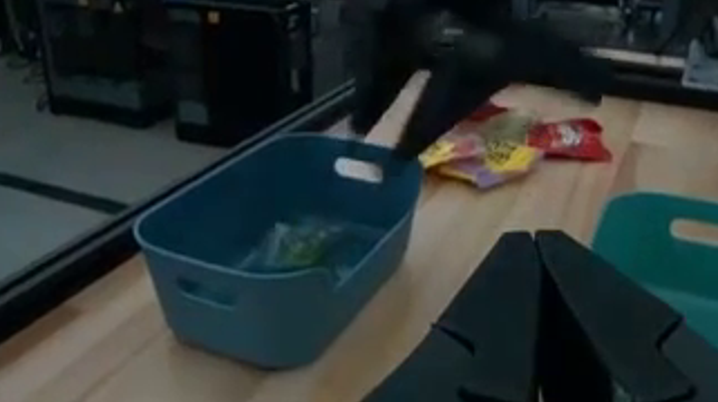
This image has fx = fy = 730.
The depth of the spot at pixel (189, 135) is 2865 mm.
From the viewpoint of this photo, the spot at pixel (560, 291) is 83 mm away.
Measured from the camera, the farther of the spot at pixel (329, 211) and the spot at pixel (204, 94) is the spot at pixel (204, 94).
The nearer to the camera, of the spot at pixel (68, 231) and the spot at pixel (168, 275), is the spot at pixel (168, 275).
